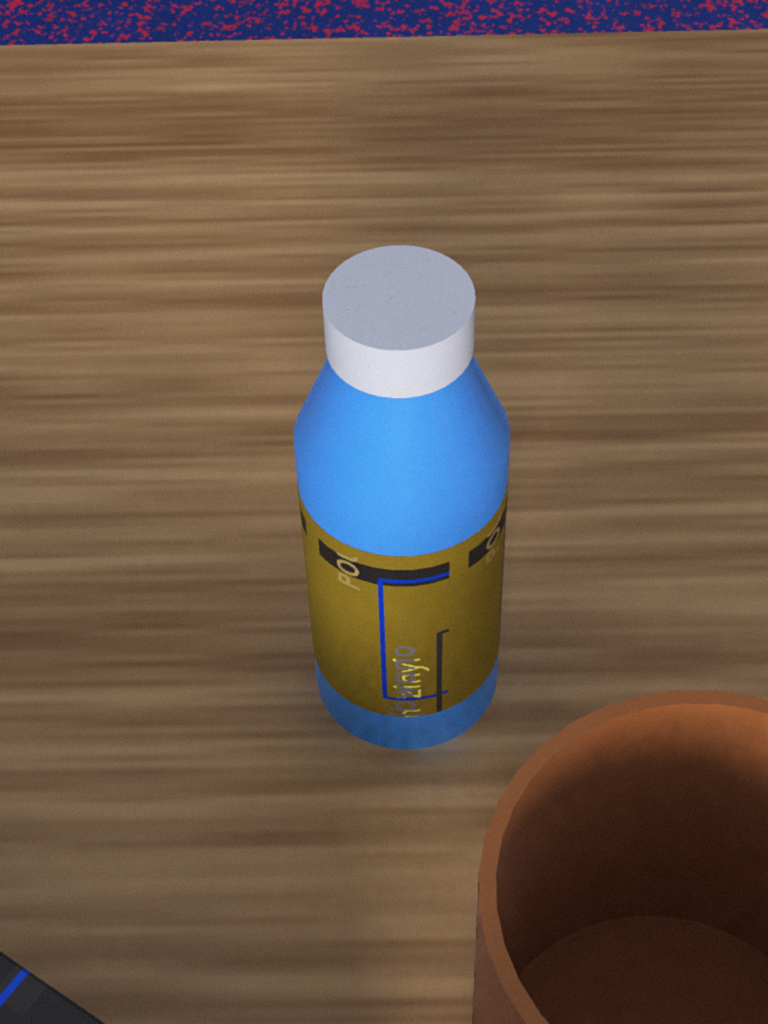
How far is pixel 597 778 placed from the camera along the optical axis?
12.65 inches

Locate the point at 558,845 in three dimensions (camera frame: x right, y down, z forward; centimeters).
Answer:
(3.5, 6.7, 33.3)

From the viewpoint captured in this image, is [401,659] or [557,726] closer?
[401,659]

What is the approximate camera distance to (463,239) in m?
0.529

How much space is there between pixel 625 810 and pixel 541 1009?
0.186 ft

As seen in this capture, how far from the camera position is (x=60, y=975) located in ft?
1.226

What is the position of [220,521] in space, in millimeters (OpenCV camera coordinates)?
(-45, 3, 457)

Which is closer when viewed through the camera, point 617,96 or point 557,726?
point 557,726

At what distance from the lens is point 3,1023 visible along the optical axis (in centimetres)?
29.5

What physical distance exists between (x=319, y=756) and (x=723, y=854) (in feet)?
0.351

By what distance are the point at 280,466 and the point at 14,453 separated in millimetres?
77

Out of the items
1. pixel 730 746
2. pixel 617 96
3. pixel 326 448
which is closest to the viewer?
pixel 730 746

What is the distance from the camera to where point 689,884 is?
362 millimetres

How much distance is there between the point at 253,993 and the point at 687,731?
4.81 inches

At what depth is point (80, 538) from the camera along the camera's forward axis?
45.5 centimetres

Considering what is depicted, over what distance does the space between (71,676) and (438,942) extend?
11.9cm

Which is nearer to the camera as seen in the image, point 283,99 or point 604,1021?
point 604,1021

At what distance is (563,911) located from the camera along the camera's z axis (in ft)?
1.185

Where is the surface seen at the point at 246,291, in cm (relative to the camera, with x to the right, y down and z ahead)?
(-4.3, -6.9, 51.6)

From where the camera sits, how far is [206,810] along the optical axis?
400 mm

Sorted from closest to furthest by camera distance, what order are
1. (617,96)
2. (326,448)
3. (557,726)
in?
(326,448)
(557,726)
(617,96)

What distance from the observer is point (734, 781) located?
32.6cm

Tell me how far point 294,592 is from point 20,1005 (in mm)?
164
